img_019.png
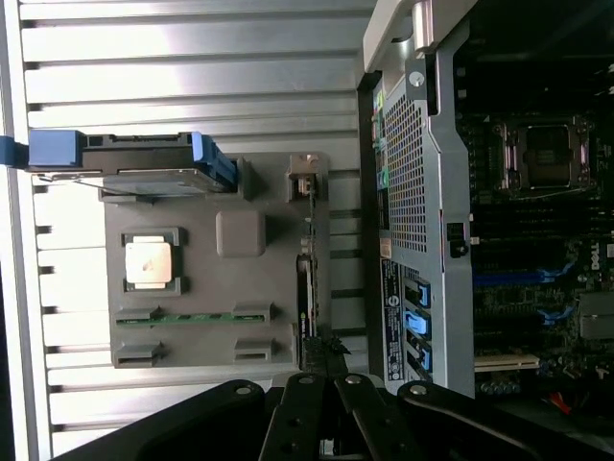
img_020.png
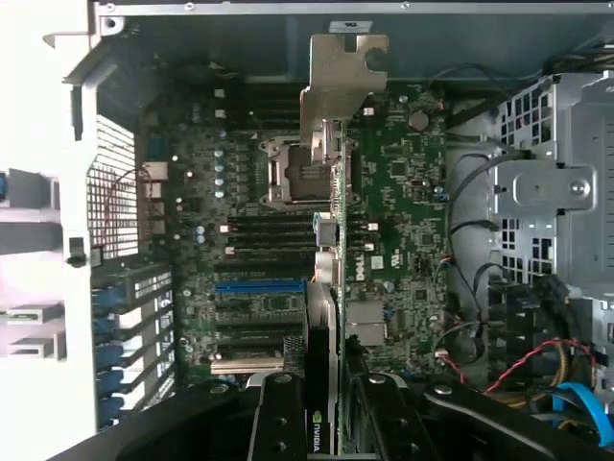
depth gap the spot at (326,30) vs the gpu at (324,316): 14.3 cm.
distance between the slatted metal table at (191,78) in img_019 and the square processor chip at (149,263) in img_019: 18.6 cm.
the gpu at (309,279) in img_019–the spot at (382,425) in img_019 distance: 21.5 cm.
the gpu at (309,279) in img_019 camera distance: 29.8 cm.
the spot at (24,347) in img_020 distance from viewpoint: 38.1 cm.
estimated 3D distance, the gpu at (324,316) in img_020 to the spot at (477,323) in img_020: 27.1 cm.
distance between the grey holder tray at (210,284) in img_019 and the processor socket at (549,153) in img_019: 35.3 cm.
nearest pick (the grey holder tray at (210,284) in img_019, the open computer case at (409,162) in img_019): The open computer case.
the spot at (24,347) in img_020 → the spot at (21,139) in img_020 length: 21.9 cm.
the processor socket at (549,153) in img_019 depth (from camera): 36.2 cm.
